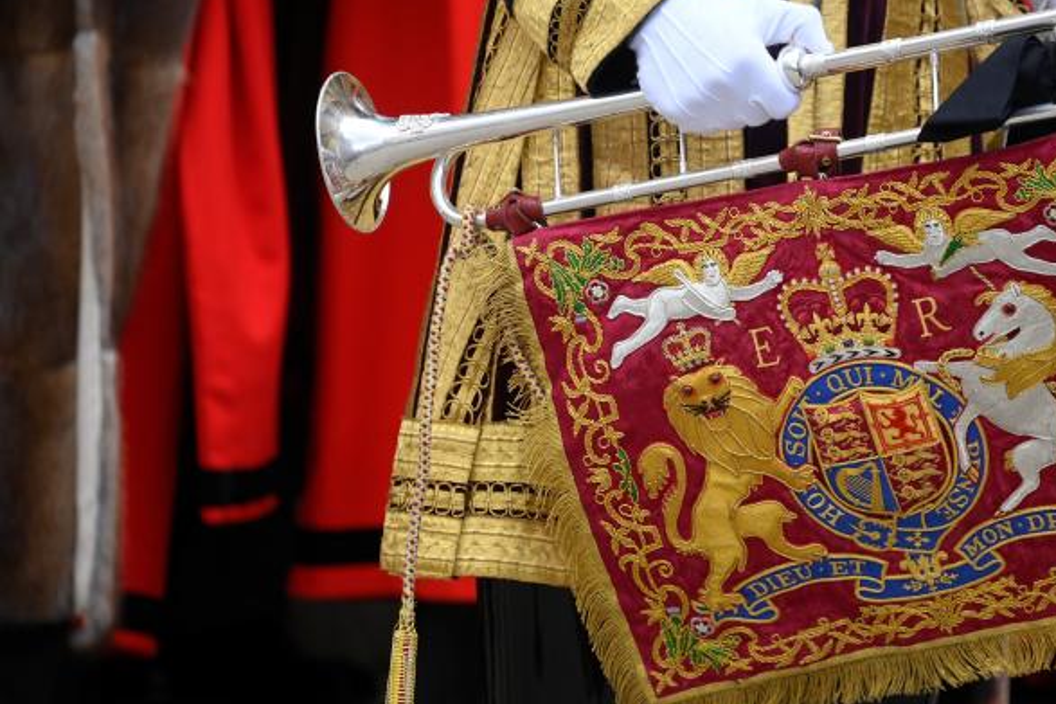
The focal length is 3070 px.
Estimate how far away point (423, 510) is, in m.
2.346
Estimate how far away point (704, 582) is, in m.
2.287
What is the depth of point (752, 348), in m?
2.264
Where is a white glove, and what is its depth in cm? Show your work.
Location: (722, 56)
Opposite edges: (639, 71), (828, 40)
Size in the image = √((828 - 639)² + (71 - 40)²) = 192 px
Physical size ≈ 14.0 cm
Distance = focal length · physical size / size in the image = 3070 · 14.0 / 192 = 223.9 cm
